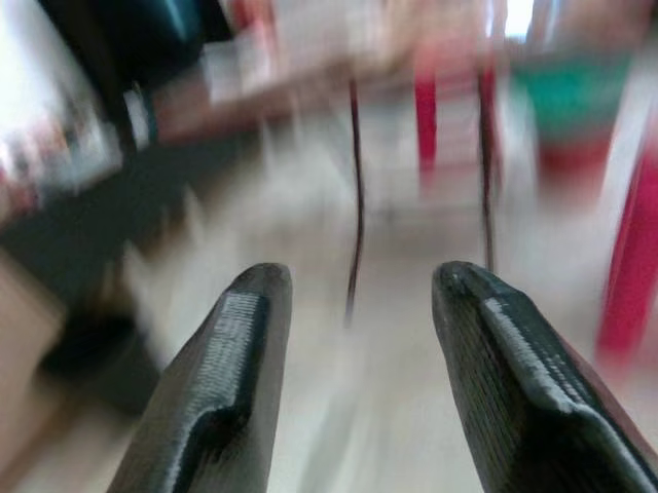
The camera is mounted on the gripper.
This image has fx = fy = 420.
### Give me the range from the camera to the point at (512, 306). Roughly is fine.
The depth is 7 centimetres.

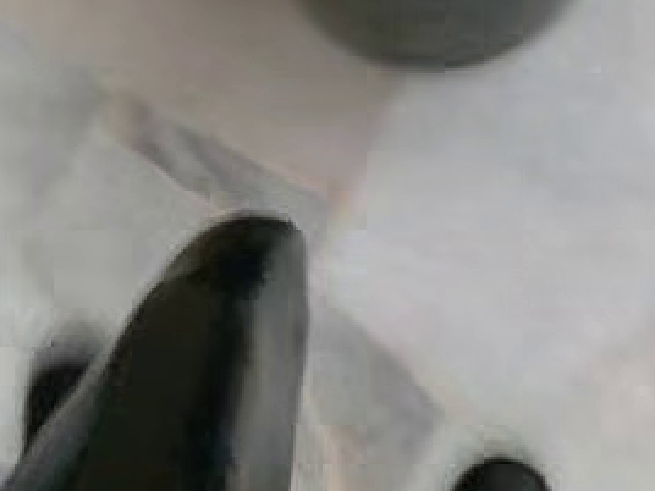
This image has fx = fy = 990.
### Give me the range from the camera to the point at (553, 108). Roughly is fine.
The depth is 71 centimetres.

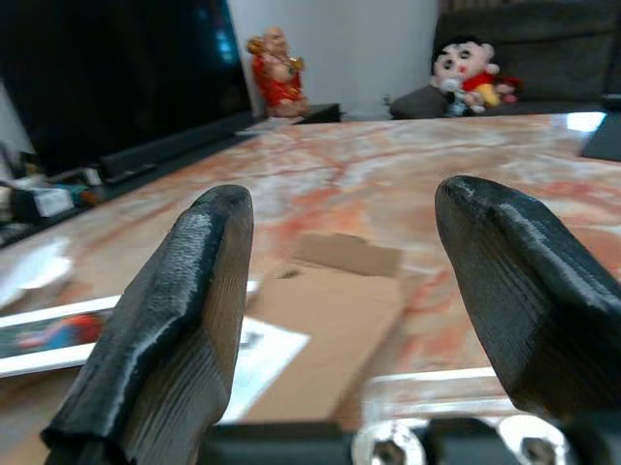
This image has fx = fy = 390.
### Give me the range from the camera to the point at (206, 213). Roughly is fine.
The depth is 7 centimetres.

